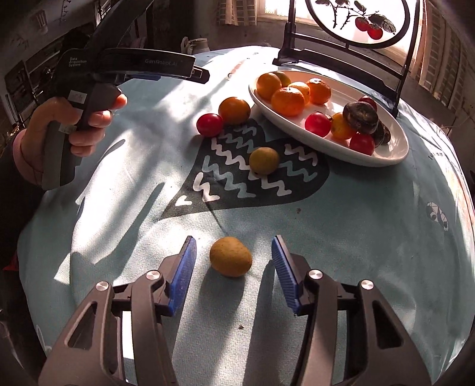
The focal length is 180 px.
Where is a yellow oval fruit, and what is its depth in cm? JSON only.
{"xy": [230, 256], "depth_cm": 10.6}
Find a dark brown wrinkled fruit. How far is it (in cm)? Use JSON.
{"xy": [360, 114], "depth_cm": 14.4}
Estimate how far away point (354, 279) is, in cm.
10.5
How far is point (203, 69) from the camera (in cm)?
17.0
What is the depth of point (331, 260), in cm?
11.8
